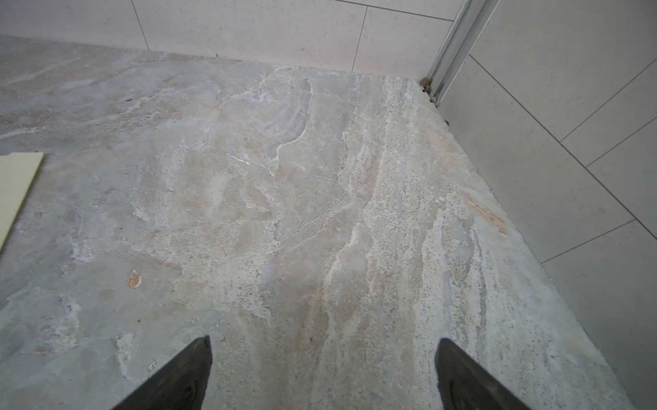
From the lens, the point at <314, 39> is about 35.5 cm away.
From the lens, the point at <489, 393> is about 6.4 cm away.
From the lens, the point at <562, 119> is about 25.7 cm away.
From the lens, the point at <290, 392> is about 13.7 cm away.
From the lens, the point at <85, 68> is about 27.0 cm away.
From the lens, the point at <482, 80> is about 34.6 cm away.
